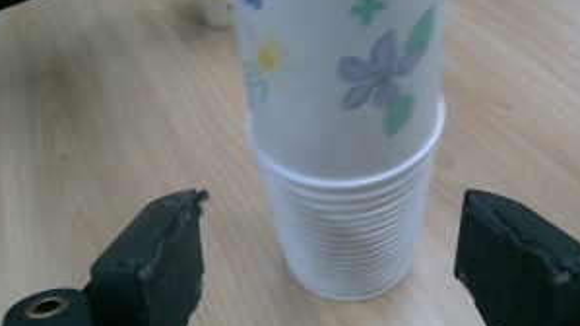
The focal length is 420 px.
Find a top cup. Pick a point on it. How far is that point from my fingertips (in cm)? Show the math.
Where the fingertips would meet: pixel (328, 228), depth: about 11.2 cm
Top cup: pixel (338, 20), depth: about 9.9 cm
Ahead = object depth - fingertip depth = 9.9 - 11.2 = -1.3 cm
Right of the fingertips: about 0.1 cm
Down from the fingertips: about -5.0 cm
Straight-line distance = sqrt(ahead^2 + right^2 + down^2) = sqrt((-1.3)^2 + 0.1^2 + (-5.0)^2) = 5.2 cm
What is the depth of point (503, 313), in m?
0.083
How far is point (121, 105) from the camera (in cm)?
33.0
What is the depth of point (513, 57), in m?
0.309
